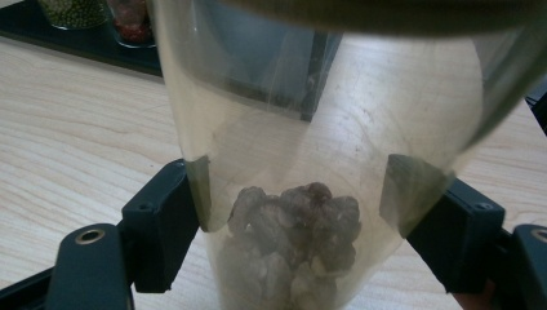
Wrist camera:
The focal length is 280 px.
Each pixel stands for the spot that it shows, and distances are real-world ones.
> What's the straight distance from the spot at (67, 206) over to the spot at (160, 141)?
Approximately 7.1cm.
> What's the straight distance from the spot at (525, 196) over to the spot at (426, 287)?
Approximately 11.5cm.
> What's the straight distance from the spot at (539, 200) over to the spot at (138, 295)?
Approximately 25.9cm.
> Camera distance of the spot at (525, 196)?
Approximately 19.7cm.
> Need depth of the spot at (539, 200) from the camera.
Approximately 19.5cm.
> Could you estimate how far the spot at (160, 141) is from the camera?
Approximately 21.1cm.
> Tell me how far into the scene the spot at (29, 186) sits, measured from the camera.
Approximately 17.7cm.
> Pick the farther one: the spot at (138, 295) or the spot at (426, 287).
The spot at (426, 287).
